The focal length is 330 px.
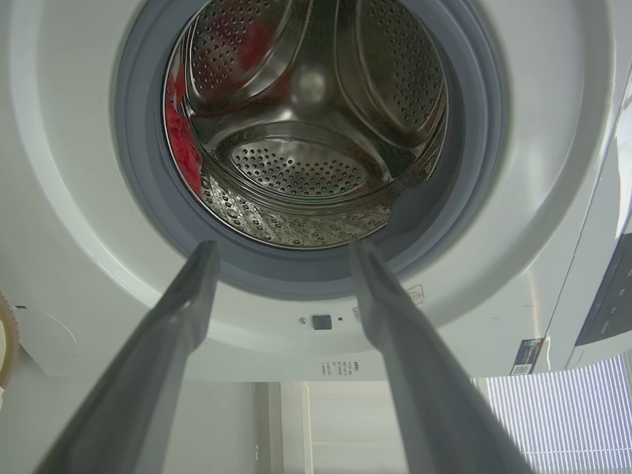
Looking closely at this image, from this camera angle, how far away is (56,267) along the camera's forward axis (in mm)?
363

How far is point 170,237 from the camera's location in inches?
13.93

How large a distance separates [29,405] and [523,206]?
725mm

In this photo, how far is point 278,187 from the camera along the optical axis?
0.755 metres

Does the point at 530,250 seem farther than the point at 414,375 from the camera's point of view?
Yes

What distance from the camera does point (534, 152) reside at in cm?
29.5

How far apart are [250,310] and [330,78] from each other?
452 mm

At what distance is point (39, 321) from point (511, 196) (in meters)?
0.583

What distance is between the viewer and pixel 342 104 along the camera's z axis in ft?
2.117

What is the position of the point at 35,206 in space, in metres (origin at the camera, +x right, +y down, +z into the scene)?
(-0.292, -0.032, 0.319)

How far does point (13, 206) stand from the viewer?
32.0 centimetres

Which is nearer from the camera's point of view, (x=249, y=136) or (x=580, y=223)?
(x=580, y=223)

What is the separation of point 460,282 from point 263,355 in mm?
251

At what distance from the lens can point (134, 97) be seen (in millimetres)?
280

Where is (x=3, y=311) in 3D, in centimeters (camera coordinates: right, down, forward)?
(-33.9, 8.1, 32.8)

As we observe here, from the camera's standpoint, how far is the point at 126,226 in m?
0.352

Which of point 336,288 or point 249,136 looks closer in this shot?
point 336,288
